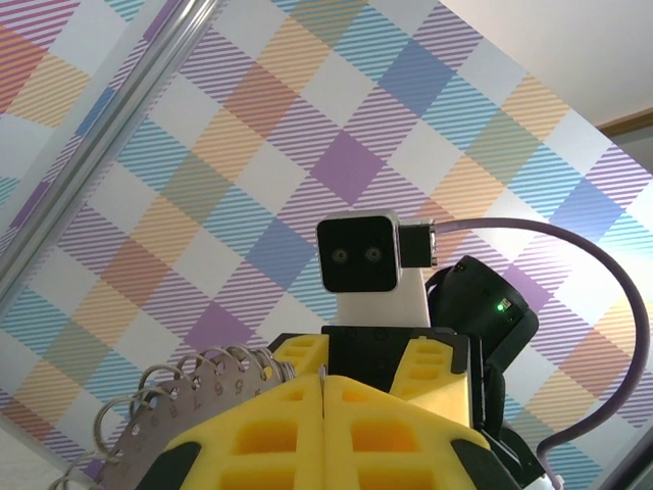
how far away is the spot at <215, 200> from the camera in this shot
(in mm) 654 millimetres
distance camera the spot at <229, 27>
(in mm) 626 millimetres
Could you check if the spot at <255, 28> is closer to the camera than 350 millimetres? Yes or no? no
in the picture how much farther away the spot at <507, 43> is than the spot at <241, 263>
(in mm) 640 millimetres
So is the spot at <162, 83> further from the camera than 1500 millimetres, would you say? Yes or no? no
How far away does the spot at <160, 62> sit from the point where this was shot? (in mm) 613 millimetres
